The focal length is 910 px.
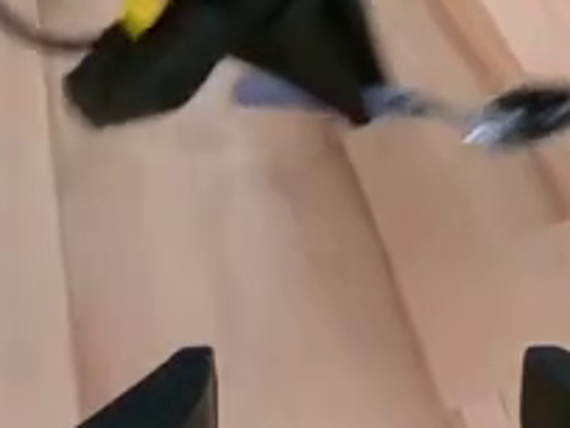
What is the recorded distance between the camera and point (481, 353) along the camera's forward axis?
0.348 metres

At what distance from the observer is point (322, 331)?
367 millimetres

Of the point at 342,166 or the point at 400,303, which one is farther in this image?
the point at 342,166

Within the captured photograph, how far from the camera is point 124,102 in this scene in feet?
0.920

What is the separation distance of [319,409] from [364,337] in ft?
0.116

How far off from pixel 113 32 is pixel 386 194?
6.11 inches

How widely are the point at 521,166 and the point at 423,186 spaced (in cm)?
4.4

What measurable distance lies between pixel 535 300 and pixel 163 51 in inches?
7.00

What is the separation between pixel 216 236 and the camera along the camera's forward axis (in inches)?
15.99

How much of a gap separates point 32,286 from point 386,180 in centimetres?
16.6

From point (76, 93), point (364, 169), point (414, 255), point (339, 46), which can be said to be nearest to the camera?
point (76, 93)

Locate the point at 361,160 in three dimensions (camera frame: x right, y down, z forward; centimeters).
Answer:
(3.5, -2.4, 41.7)

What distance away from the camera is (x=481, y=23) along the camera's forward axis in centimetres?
45.8

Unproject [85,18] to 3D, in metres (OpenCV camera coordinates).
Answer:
(-0.113, -0.111, 0.518)

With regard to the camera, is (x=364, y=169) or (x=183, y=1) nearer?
(x=183, y=1)

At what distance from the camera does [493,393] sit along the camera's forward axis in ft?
1.106

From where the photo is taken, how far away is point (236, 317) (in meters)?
0.378

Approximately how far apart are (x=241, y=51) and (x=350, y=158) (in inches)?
4.48

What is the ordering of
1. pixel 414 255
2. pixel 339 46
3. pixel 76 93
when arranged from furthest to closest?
pixel 414 255 > pixel 339 46 > pixel 76 93

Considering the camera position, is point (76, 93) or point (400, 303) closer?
point (76, 93)

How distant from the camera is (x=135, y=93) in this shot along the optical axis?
27.8 centimetres

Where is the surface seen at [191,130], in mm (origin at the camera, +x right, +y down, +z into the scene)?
(-46, -41, 450)

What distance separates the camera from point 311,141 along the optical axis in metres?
0.430
